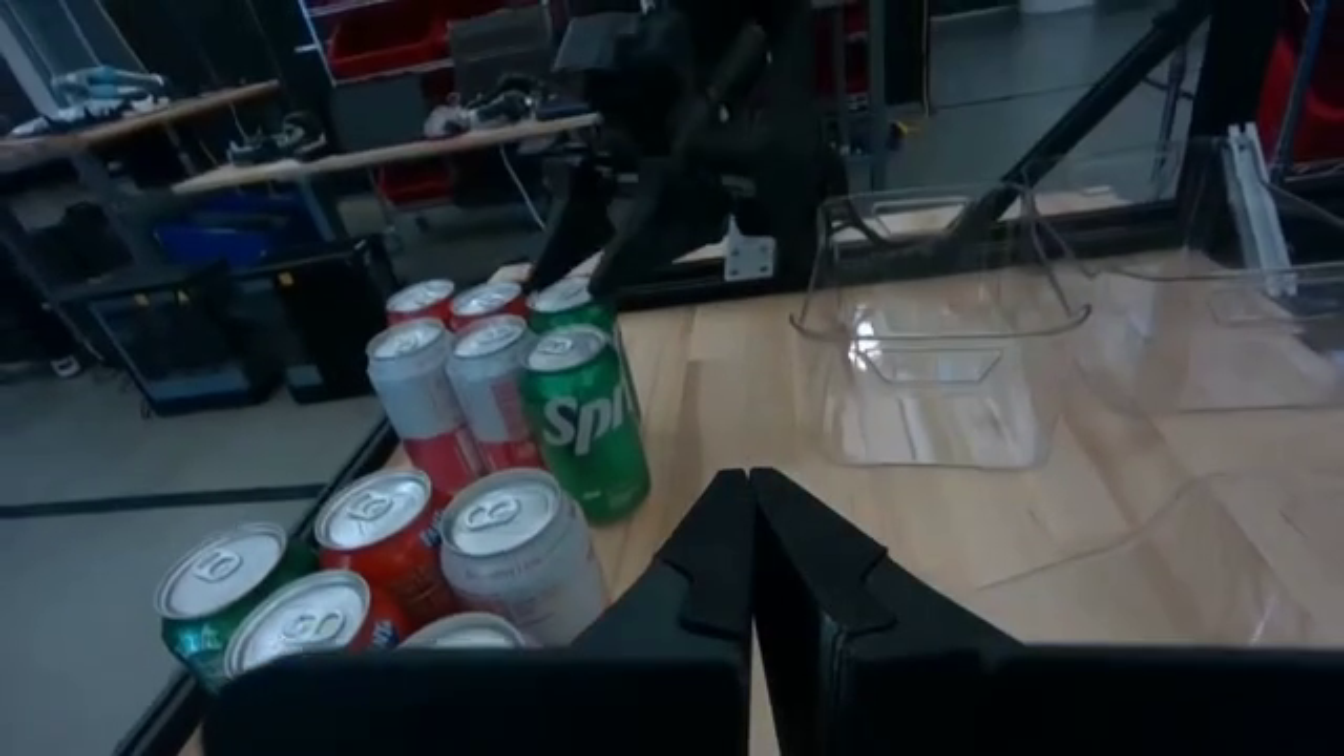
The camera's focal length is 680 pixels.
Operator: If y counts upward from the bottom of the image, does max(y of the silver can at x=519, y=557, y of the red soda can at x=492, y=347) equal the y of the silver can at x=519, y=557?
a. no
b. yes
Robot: a.
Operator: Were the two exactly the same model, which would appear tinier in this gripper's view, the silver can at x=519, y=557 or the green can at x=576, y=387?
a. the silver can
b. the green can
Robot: b.
